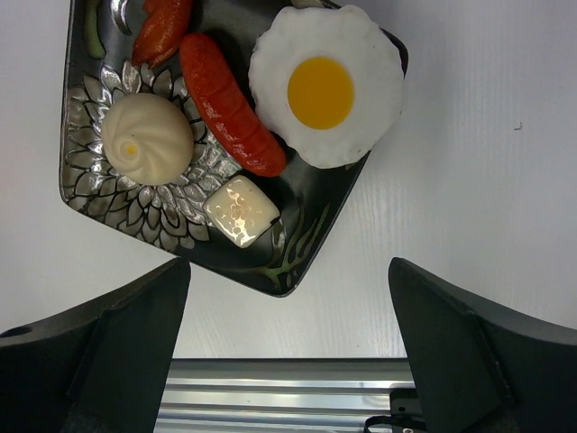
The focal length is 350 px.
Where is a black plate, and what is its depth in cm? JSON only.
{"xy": [163, 216], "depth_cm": 26.8}
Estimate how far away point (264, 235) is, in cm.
25.6
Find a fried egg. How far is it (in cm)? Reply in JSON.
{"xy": [325, 72], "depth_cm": 19.2}
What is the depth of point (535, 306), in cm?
26.2
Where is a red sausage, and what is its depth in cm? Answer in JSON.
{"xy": [235, 125], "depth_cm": 20.6}
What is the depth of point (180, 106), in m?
0.23
